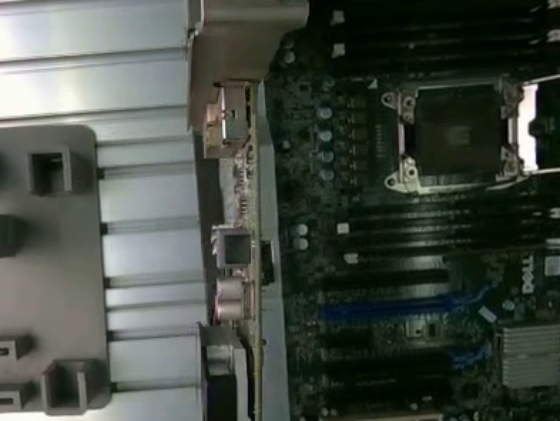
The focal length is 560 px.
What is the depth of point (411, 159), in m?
0.386
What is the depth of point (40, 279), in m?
0.412
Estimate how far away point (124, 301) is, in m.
0.419
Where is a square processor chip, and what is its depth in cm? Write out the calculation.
Position in the image: (459, 126)
Opposite edges: (415, 130), (503, 130)
Size in the image = 503 - 415 = 88 px
Real size ≈ 6.1 cm
Depth = focal length · real size / size in the image = 560 · 6.1 / 88 = 38.8 cm
